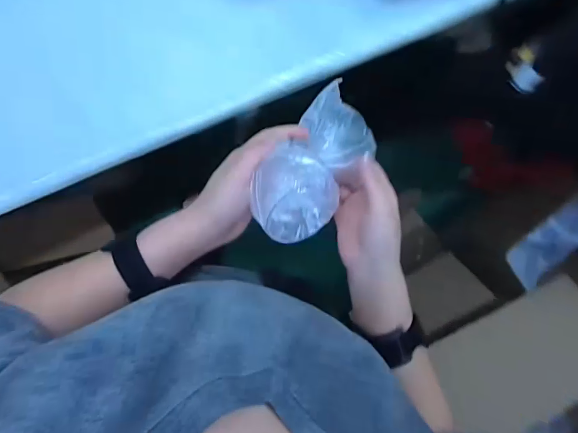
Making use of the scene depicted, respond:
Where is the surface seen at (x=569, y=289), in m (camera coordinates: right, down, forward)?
(0.579, 0.151, 0.816)

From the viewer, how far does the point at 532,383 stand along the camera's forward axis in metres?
0.906

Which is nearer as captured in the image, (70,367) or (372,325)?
(70,367)

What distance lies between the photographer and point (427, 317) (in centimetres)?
112.7

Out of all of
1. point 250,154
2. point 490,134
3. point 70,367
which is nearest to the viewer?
point 70,367

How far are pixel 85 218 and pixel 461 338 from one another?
1.053 meters

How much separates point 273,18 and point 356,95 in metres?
0.697

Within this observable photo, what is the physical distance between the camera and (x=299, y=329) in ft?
0.885

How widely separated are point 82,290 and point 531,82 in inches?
21.18

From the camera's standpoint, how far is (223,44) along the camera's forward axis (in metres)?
0.522

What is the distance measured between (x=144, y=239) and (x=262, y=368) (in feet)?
0.503

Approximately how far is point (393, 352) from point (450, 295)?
820mm

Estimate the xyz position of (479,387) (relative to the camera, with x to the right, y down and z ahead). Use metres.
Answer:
(0.495, 0.444, 1.025)

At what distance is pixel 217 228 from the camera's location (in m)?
0.329

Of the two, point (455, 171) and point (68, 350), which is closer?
point (68, 350)

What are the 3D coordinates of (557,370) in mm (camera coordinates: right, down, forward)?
(578, 331, 850)

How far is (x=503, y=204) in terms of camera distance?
100.9cm

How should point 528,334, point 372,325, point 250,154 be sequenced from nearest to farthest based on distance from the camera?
point 250,154 < point 372,325 < point 528,334

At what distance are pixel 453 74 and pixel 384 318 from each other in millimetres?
878

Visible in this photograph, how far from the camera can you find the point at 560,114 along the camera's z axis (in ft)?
2.938

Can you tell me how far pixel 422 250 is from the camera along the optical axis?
137.4 centimetres

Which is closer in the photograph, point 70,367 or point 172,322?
point 70,367

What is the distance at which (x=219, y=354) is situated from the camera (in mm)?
231
